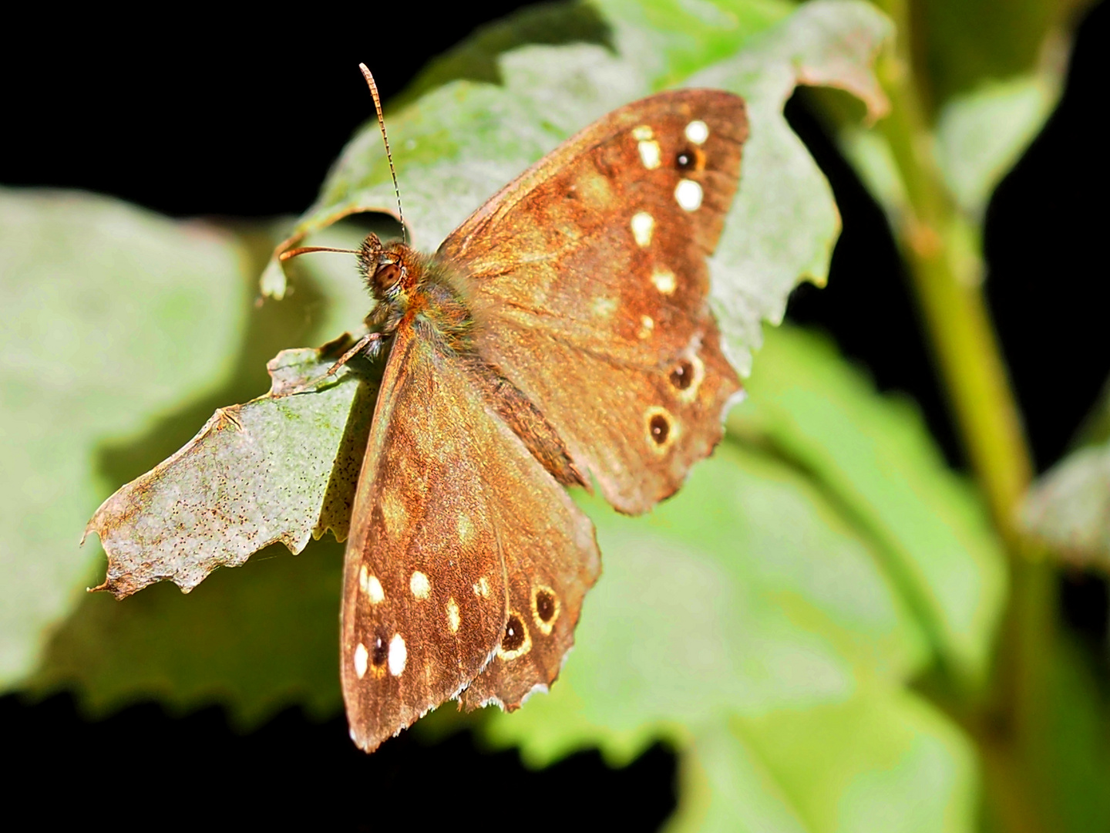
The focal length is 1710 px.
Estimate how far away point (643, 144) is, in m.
0.099
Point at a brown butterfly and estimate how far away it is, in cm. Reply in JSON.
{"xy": [529, 403], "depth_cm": 10.2}
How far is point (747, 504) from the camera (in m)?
0.143
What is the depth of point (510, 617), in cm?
9.7
